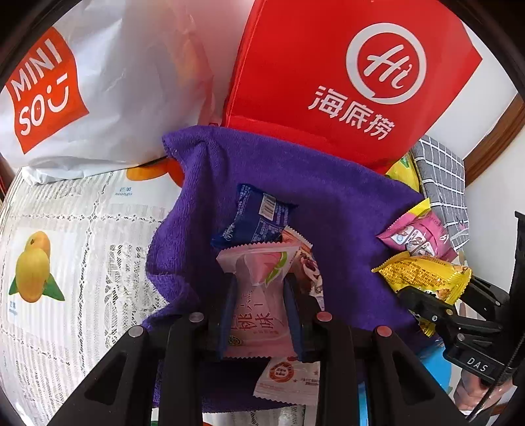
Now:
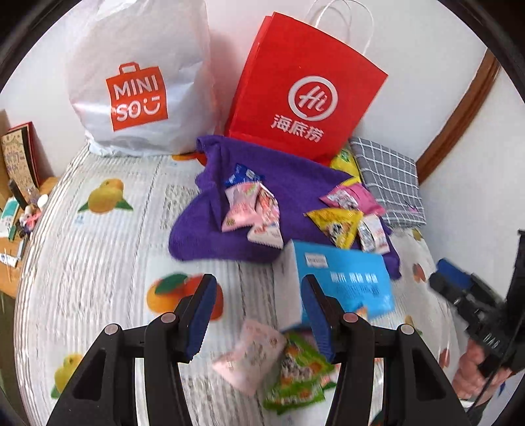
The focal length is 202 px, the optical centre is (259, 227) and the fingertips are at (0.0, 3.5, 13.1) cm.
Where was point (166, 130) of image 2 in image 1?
[93, 134]
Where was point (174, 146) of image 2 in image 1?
[121, 156]
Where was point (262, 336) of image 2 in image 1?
out of view
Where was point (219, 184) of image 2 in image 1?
[205, 241]
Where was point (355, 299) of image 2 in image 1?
out of view
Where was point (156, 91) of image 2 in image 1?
[60, 66]
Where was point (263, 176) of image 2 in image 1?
[292, 206]
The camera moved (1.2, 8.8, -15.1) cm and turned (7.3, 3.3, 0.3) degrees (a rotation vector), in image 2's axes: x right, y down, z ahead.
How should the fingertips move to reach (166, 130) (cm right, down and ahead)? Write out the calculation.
Match in image 1: (93, 134)
Lens distortion: too large to triangulate
Estimated depth ≈ 24.7 cm
Right of the camera ≈ -13.5 cm
Down from the camera ≈ -14.2 cm
From the fingertips = (right, down, depth) - fingertips = (-13.5, -14.2, 24.7) - (0.0, 3.5, 13.1) = (-13.5, -17.7, 11.6) cm
Between the fingers? no
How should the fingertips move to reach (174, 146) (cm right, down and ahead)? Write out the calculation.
Match in image 1: (121, 156)
Lens distortion: too large to triangulate
Estimated depth ≈ 28.5 cm
Right of the camera ≈ -13.6 cm
Down from the camera ≈ -13.0 cm
From the fingertips = (right, down, depth) - fingertips = (-13.6, -13.0, 28.5) - (0.0, 3.5, 13.1) = (-13.6, -16.5, 15.4) cm
Between the fingers? no
